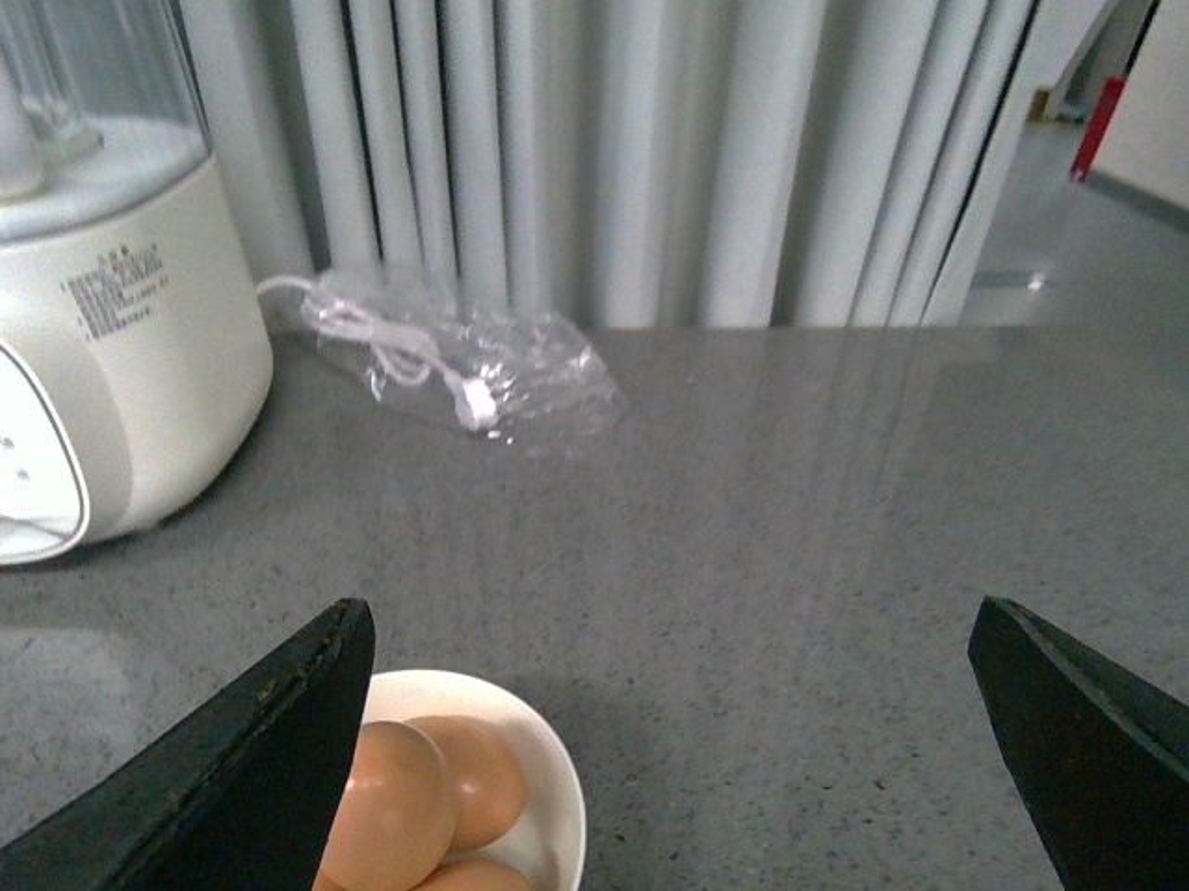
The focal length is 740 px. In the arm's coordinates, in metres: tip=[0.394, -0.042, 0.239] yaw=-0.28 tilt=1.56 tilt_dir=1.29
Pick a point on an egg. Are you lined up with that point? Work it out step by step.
Egg: at (385, 810)
Going straight down, the gripper lands: below the picture
Offset right in the picture ≈ -0.063 m
Offset up in the picture ≈ 0.045 m
Picture right, in the arm's axes = (cos(yaw), sin(yaw)) = (cos(-0.28), sin(-0.28)) = (0.961, -0.276)
Picture up, in the arm's axes = (-sin(yaw), cos(yaw)) = (0.276, 0.961)
Move = offset right * picture right + offset up * picture up = -0.063 * (0.961, -0.276) + 0.045 * (0.276, 0.961) = (-0.048, 0.061) m
New position = tip + move = (0.394, -0.042) + (-0.048, 0.061) = (0.346, 0.019) m
Distance to move = sqrt((-0.048)^2 + 0.061^2) = 0.078 m
Lined up (within 0.02 m)? 0.078 >= 0.02, so no
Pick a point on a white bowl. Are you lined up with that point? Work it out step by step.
White bowl: at (552, 795)
Going straight down, the gripper lands: below the picture
Offset right in the picture ≈ -0.021 m
Offset up in the picture ≈ 0.074 m
Picture right, in the arm's axes = (cos(yaw), sin(yaw)) = (cos(-0.28), sin(-0.28)) = (0.961, -0.276)
Picture up, in the arm's axes = (-sin(yaw), cos(yaw)) = (0.276, 0.961)
Move = offset right * picture right + offset up * picture up = -0.021 * (0.961, -0.276) + 0.074 * (0.276, 0.961) = (0.000, 0.077) m
New position = tip + move = (0.394, -0.042) + (0.000, 0.077) = (0.394, 0.035) m
Distance to move = sqrt(0.000^2 + 0.077^2) = 0.077 m
Lined up (within 0.02 m)? 0.077 >= 0.02, so no
